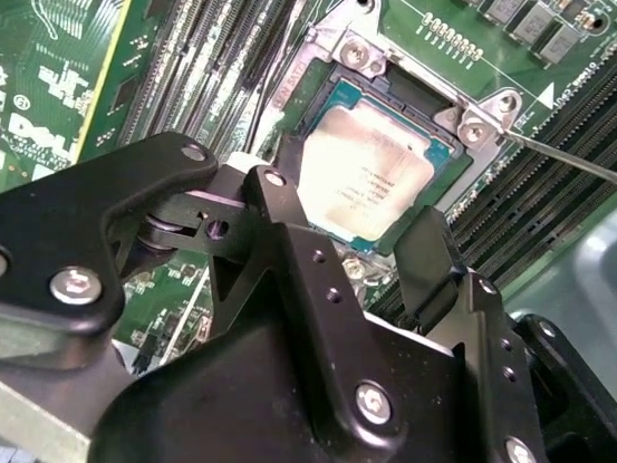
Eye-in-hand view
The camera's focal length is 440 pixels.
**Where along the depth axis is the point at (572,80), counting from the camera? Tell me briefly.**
13.5 cm, roughly.

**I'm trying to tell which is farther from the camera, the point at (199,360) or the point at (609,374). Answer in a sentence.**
The point at (609,374) is the farther one.

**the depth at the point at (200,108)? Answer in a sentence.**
I'd say 14.8 cm.

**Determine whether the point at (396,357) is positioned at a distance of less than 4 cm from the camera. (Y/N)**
N.

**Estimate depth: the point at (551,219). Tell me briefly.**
About 16.2 cm from the camera.

